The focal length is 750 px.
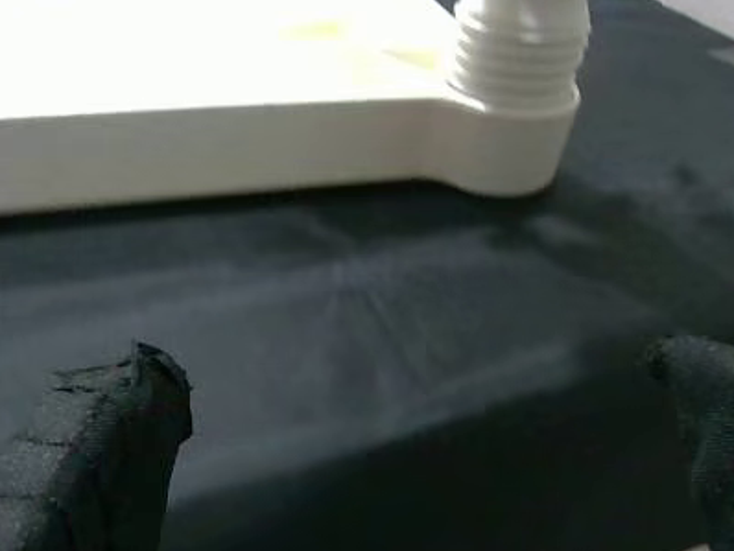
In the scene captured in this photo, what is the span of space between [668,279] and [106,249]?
198 mm

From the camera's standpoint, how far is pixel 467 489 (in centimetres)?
21.4

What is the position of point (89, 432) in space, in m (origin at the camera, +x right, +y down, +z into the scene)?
(-0.028, 0.016, 0.075)

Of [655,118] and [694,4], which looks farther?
[694,4]

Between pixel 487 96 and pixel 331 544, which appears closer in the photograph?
pixel 331 544

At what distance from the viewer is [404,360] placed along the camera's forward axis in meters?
0.223

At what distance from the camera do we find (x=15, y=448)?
0.072m

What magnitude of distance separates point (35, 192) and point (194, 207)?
0.180 feet

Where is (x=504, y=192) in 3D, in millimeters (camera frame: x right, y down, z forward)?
(55, -33, 301)

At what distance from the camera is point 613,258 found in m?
0.275

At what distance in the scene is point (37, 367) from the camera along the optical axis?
0.207 m

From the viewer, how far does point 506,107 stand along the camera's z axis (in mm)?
283

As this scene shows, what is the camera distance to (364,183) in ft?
0.997

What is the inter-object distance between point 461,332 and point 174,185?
12.2 cm

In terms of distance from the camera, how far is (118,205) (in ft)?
0.909

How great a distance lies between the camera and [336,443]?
0.196m

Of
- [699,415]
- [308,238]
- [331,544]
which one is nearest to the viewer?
[699,415]

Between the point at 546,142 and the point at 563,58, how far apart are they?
1.33 inches

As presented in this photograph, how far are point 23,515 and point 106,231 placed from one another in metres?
0.212

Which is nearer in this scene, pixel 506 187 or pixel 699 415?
pixel 699 415

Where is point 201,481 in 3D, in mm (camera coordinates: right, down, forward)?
(-41, 51, 182)

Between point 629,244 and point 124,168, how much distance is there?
189 mm

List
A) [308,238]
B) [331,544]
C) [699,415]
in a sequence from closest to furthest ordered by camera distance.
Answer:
[699,415] → [331,544] → [308,238]
